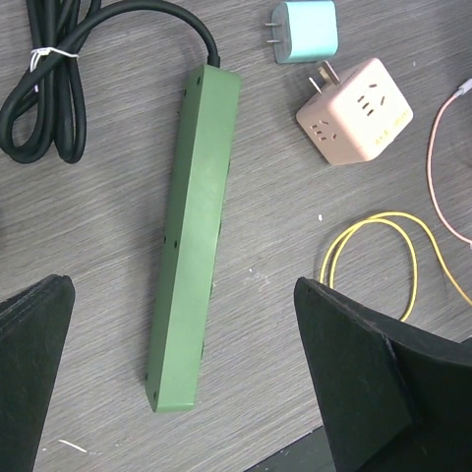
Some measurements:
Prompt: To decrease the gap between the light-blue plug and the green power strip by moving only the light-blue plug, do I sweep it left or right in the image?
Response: left

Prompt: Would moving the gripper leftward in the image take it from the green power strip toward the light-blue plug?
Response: no

